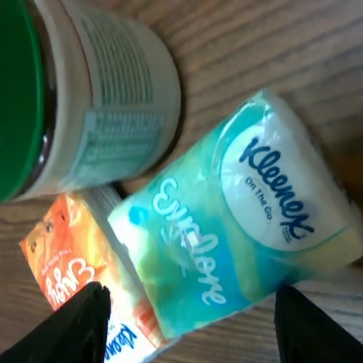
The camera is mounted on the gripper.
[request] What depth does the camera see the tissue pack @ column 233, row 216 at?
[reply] 9 cm
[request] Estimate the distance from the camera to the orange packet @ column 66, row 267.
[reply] 13 cm
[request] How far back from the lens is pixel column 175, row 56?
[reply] 13 cm
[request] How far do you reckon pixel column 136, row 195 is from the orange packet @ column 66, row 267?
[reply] 5 cm
